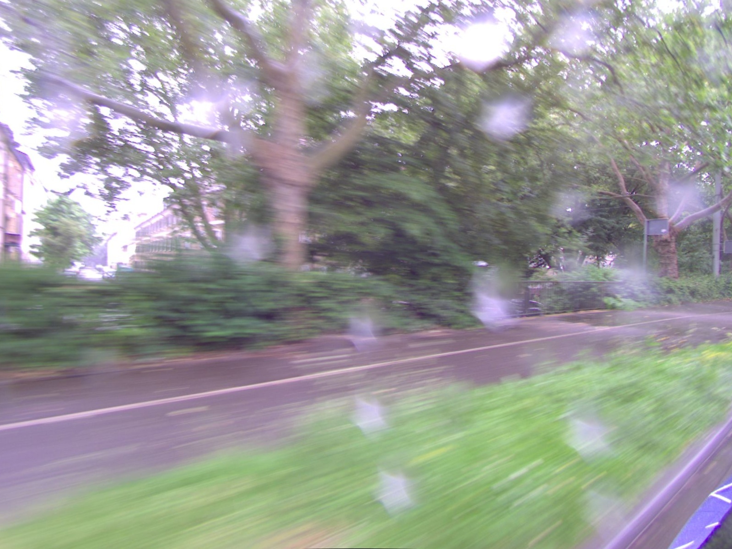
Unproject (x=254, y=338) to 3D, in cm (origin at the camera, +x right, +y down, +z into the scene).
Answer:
(-166, 92, 678)

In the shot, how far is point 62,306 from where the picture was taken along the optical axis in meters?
5.18

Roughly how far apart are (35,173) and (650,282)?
68220 millimetres

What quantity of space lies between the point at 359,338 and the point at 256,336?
1729mm

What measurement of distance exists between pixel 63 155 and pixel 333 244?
19811 mm

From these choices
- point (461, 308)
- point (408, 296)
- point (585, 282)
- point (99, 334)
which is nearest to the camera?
point (99, 334)

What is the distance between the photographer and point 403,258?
31.6 feet

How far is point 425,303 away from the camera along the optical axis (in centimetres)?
1007

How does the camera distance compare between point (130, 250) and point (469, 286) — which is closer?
point (130, 250)

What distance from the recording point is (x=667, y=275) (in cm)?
1950

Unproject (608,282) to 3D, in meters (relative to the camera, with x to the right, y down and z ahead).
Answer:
(8.88, 0.27, 16.77)

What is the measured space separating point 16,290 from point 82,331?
78 centimetres

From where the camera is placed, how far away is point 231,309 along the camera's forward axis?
21.2 ft

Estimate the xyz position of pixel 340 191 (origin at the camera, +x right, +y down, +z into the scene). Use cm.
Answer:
(-51, -162, 918)

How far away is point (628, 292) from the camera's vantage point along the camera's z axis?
16883 millimetres

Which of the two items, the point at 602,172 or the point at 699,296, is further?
the point at 602,172

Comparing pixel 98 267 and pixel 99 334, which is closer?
pixel 99 334

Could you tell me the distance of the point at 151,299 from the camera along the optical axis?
5864mm

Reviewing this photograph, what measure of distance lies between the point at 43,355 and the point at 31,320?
0.41 m

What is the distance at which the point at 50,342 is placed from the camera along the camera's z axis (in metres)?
5.13

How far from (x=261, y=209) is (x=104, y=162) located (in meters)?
16.3

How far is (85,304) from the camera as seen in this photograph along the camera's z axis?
541 cm

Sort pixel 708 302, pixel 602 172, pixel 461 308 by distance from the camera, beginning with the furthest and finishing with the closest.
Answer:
1. pixel 602 172
2. pixel 708 302
3. pixel 461 308
